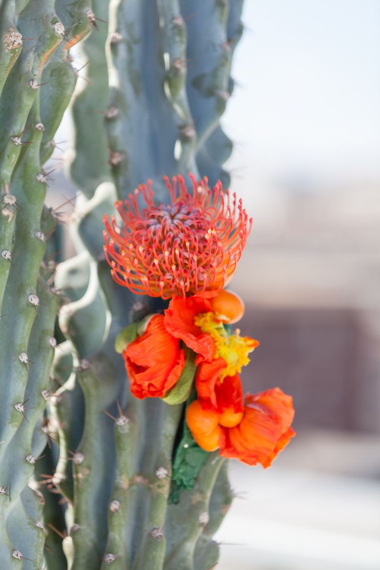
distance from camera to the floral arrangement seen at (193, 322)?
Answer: 73.4 cm.
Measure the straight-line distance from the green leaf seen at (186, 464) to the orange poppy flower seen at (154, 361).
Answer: 9.1 cm.
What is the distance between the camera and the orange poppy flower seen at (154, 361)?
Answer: 70.8 cm.
